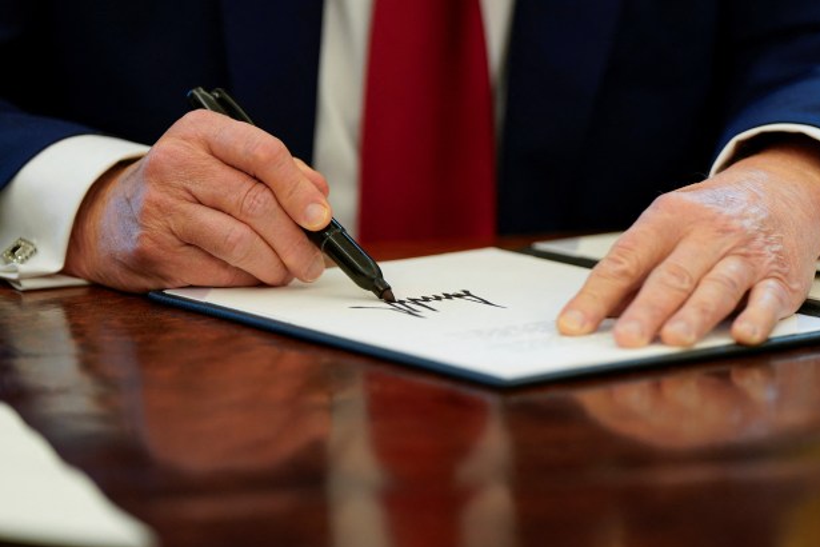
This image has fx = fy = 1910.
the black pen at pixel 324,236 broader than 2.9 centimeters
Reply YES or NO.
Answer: NO.
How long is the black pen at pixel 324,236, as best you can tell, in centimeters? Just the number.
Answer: 12.8
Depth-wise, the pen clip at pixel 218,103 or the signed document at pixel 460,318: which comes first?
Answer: signed document
